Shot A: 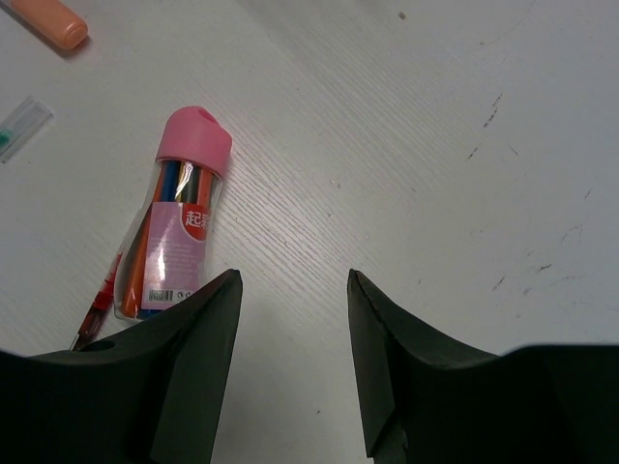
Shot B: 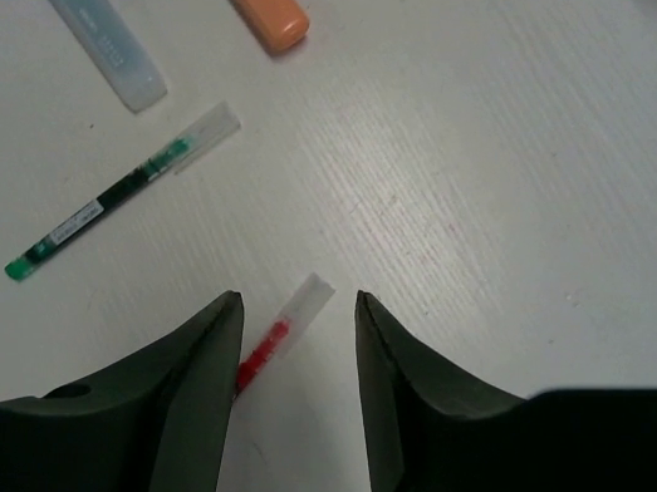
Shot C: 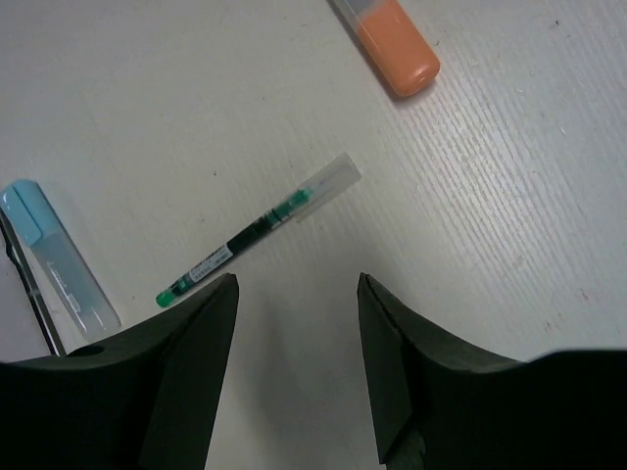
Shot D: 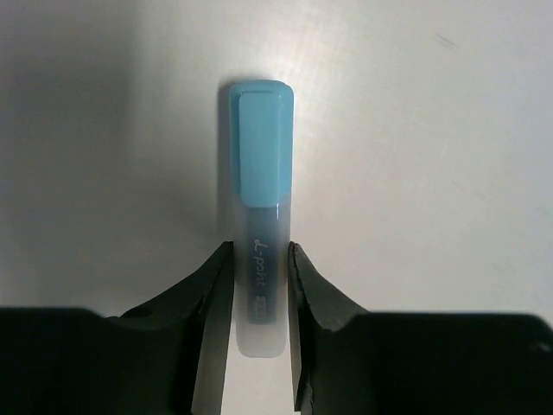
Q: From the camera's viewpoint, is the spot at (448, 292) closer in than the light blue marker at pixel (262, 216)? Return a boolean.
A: False
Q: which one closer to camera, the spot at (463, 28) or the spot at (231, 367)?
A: spot at (463, 28)
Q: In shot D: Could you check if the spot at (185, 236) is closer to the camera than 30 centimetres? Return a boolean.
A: True
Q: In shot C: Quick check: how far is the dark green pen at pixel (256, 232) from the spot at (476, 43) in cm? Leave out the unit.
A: 14.7
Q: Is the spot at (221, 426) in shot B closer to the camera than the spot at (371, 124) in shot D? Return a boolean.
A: True
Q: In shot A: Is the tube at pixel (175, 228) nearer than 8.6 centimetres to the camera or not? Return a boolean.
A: False
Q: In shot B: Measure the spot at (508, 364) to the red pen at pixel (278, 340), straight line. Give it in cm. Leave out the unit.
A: 11.7
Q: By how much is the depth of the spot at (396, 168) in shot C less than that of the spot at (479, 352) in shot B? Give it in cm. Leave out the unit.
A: 5.3
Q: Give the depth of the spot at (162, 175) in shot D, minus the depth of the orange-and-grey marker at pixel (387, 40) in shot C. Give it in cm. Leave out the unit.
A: -4.3
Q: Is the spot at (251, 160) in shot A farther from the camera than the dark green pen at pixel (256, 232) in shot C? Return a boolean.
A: True
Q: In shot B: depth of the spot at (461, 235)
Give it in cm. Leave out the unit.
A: 25.7
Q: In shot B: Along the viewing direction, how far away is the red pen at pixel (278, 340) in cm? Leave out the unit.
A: 24.9
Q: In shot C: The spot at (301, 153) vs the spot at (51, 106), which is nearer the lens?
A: spot at (301, 153)
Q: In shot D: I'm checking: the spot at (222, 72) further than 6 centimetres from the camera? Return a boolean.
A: True
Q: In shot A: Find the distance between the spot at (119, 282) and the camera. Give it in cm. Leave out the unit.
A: 21.0
